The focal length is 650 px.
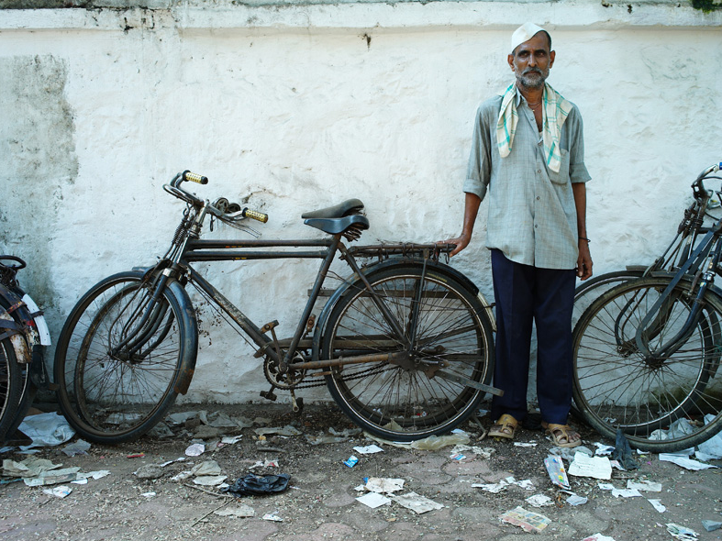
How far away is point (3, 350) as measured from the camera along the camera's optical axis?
3.67 metres

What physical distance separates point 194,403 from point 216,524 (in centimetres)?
149

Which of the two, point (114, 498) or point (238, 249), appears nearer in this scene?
point (114, 498)

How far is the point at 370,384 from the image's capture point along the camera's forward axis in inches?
161

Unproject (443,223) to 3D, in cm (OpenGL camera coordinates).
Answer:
(54, 31, -421)

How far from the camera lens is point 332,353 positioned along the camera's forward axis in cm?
383

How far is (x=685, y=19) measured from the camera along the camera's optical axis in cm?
394

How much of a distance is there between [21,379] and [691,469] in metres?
3.69

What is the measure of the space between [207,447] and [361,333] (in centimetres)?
114

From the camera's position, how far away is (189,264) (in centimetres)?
387

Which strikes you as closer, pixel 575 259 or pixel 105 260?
pixel 575 259

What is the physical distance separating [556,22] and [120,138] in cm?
286

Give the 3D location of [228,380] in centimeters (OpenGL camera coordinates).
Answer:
(-87, -73, -434)

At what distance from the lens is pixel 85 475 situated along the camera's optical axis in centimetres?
350

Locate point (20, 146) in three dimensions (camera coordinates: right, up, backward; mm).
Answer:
(-2204, 806, -4298)

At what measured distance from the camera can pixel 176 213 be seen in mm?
4251

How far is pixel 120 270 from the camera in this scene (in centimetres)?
432

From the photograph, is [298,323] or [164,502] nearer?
[164,502]

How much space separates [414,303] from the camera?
3.86 meters

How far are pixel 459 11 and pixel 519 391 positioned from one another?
2.37 meters

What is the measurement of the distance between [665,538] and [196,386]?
2921 mm
